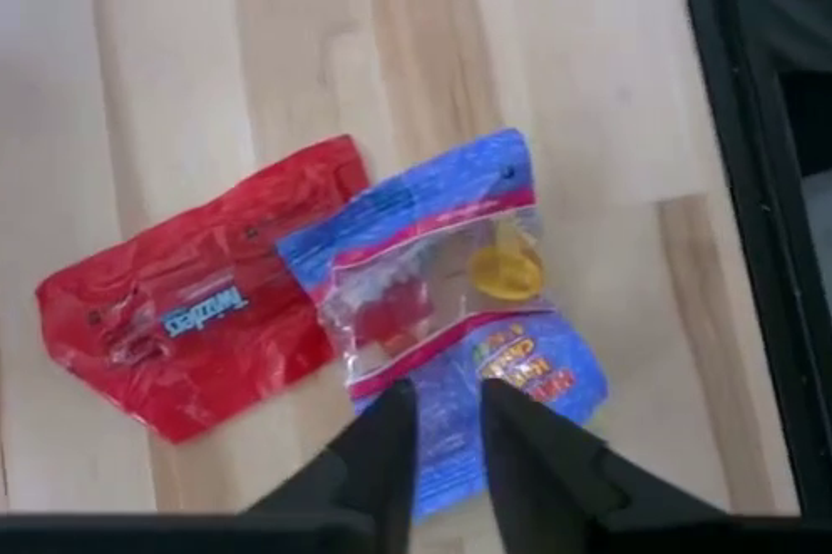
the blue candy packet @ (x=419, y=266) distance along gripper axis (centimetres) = 4.7
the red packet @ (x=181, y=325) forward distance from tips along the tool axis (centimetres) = 5.2
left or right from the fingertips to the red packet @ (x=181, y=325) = left
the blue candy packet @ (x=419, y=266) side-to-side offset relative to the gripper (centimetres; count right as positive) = -0.5
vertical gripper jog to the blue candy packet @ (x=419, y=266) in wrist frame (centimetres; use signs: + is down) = -1.5
